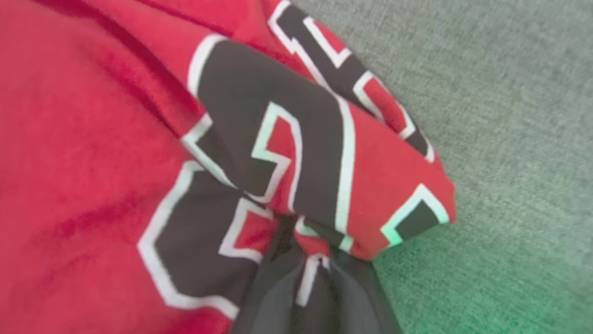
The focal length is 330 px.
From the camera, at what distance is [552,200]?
79mm

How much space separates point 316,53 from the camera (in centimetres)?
8.2

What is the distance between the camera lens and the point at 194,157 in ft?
0.28

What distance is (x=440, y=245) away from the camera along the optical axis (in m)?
0.08

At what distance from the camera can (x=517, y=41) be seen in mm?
84

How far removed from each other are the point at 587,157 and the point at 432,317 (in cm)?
5.7

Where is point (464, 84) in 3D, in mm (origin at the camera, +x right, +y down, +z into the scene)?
(45, -22, 85)

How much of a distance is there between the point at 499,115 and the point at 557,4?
0.04 meters

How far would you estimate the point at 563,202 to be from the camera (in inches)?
3.08

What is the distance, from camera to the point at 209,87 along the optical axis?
0.251 feet

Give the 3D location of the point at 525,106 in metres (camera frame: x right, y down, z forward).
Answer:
(0.060, -0.016, 0.082)

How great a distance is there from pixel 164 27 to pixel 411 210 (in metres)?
0.07

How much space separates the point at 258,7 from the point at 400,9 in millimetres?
41

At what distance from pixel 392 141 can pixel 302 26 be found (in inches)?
1.51

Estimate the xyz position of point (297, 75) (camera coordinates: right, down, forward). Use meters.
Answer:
(0.000, -0.021, 0.075)

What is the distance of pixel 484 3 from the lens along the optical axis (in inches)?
3.43

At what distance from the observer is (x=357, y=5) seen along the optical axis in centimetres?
9.4
